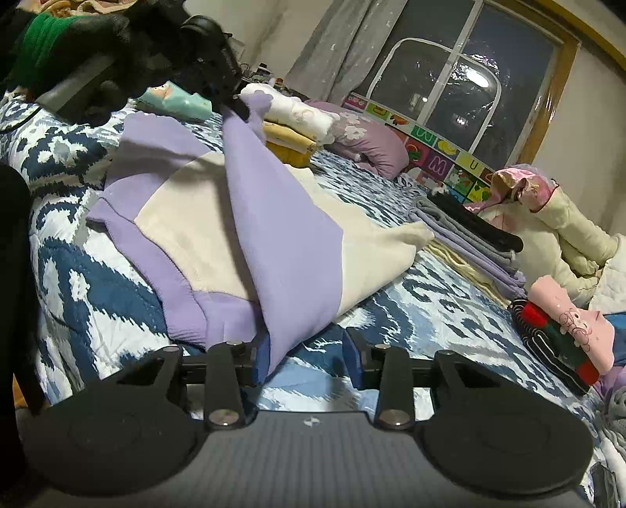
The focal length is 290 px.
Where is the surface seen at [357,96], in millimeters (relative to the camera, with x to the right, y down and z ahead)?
(325, -1155, 1750)

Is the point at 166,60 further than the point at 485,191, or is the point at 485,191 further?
the point at 485,191

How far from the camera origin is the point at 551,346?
33.5 cm

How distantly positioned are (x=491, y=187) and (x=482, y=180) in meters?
0.804

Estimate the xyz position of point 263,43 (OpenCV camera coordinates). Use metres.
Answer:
(-0.404, -1.886, 1.943)

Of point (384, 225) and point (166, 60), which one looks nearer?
point (166, 60)

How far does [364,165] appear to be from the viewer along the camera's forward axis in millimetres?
1341

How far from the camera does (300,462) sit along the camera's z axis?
45mm

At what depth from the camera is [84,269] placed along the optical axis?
0.470 ft

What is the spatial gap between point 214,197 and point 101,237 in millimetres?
123

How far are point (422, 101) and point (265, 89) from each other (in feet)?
5.122

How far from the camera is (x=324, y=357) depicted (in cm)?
17.2

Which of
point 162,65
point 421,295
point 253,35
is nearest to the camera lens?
point 162,65

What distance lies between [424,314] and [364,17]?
2208mm

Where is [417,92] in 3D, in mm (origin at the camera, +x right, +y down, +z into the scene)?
(718, -1158, 1617)

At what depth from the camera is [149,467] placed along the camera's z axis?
0.122 feet

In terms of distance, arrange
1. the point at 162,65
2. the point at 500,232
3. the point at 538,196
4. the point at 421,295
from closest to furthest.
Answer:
the point at 162,65 < the point at 421,295 < the point at 500,232 < the point at 538,196

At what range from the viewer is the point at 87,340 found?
11.5 cm

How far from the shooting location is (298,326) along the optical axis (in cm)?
15.1

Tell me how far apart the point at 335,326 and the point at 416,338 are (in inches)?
3.15

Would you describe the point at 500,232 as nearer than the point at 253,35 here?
Yes

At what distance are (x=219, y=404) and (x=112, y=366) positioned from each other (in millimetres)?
92

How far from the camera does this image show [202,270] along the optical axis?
18.3 centimetres
